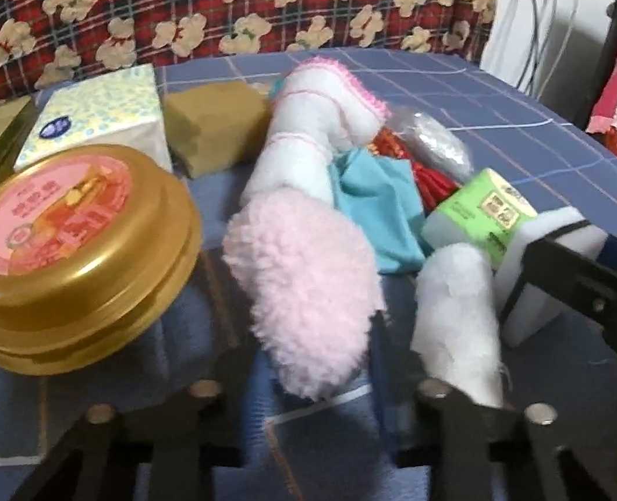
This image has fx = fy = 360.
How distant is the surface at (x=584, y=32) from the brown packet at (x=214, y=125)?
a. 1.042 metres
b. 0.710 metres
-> a. 1.042 metres
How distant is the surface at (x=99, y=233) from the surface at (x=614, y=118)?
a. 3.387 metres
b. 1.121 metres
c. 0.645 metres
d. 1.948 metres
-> b. 1.121 metres
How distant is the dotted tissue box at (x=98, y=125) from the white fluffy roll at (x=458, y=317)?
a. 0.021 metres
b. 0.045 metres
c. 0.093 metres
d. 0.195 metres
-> d. 0.195 metres
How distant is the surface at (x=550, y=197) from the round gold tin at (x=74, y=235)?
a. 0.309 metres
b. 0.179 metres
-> a. 0.309 metres
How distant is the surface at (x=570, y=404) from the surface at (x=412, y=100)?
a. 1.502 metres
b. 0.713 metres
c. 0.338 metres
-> c. 0.338 metres
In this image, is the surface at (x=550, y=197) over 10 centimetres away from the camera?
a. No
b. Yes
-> b. Yes
